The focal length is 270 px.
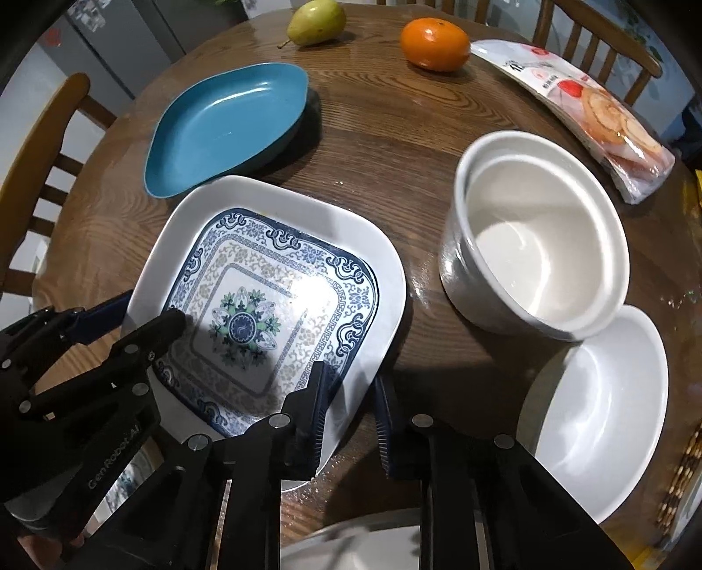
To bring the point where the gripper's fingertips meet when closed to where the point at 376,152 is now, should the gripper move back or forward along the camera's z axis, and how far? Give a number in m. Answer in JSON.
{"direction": "forward", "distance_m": 0.025}

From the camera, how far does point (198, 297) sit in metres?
0.143

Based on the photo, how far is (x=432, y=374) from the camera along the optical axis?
0.128m

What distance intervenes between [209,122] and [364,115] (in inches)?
5.00

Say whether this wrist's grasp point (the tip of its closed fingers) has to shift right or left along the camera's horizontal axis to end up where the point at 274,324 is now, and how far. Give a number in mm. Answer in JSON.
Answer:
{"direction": "left", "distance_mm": 39}

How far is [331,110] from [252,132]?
6.1 centimetres

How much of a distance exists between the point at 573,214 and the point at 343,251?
11.7 centimetres

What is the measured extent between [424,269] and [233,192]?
0.119 metres

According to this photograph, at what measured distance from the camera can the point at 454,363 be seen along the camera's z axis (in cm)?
12.7

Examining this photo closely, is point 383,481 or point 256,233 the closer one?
point 383,481

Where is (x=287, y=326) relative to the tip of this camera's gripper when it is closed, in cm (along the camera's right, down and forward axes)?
(-3.2, -2.3, 0.5)

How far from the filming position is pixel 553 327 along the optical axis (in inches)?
2.63

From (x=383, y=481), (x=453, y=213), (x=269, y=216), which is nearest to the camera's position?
(x=453, y=213)

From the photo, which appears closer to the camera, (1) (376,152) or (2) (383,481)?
(2) (383,481)

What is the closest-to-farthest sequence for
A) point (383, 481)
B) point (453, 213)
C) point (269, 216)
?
point (453, 213)
point (383, 481)
point (269, 216)

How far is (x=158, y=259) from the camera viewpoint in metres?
0.138

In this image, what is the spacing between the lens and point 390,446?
72 mm

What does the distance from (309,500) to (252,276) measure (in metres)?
0.131

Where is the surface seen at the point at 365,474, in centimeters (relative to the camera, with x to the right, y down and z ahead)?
(0.9, 9.1, 12.1)

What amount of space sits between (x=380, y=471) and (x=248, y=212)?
162mm

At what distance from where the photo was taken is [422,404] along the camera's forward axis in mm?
125

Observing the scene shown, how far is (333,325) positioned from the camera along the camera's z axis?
0.432 ft

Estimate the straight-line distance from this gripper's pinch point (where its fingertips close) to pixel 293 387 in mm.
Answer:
30

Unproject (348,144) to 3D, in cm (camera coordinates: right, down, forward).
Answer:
(0.0, -10.3, 15.7)

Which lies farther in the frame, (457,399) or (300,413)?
(457,399)

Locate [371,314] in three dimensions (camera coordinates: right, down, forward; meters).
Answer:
(0.011, 0.007, 0.130)

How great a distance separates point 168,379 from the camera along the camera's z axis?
135mm
